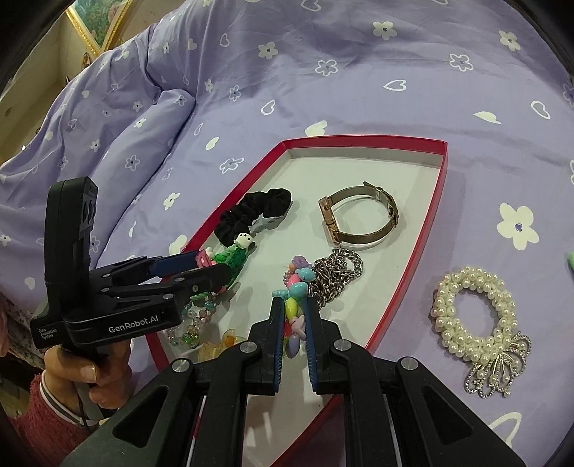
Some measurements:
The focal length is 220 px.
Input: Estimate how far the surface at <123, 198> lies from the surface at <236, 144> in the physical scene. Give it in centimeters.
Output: 38.0 cm
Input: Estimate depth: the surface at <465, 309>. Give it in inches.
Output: 3.9 in
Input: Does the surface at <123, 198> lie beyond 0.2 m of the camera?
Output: yes
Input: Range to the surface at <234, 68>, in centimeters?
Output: 38.5 cm
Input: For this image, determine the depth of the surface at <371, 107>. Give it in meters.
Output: 0.243 m
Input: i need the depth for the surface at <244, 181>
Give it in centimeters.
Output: 25.9 cm
